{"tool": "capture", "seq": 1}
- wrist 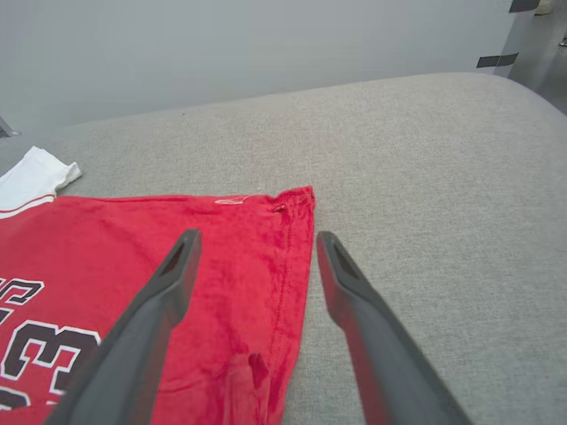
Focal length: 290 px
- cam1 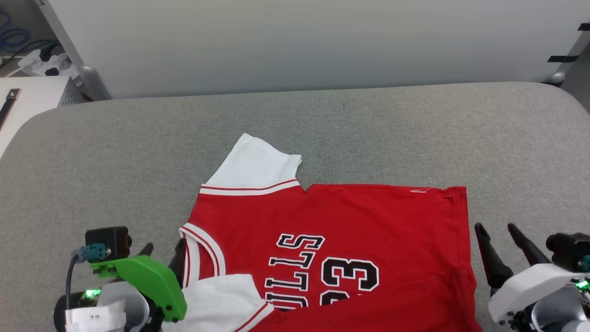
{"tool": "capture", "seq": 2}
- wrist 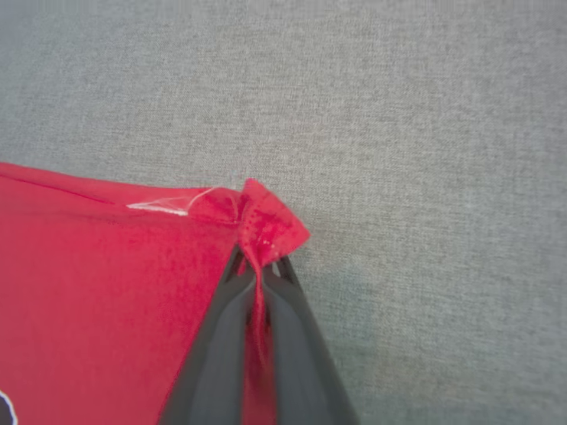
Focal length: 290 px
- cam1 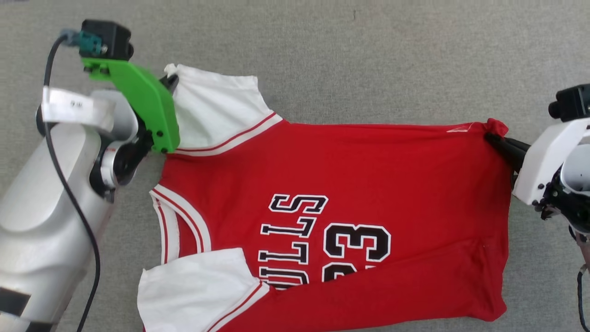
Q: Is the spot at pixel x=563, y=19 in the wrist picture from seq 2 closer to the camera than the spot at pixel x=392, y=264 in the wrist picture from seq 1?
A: yes
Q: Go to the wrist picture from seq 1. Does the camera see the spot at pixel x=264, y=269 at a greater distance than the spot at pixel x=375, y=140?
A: no
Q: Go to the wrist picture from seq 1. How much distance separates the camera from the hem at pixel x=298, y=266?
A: 219 mm
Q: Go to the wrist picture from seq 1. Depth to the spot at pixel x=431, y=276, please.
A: 213 mm
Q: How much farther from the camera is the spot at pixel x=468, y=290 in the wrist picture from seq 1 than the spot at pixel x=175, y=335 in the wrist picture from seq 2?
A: 76 mm
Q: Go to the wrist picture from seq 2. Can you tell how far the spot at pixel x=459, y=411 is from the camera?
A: 118 mm
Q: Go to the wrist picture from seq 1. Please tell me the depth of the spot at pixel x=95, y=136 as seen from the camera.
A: 393 mm
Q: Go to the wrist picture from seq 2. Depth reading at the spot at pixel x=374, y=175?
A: 139 mm
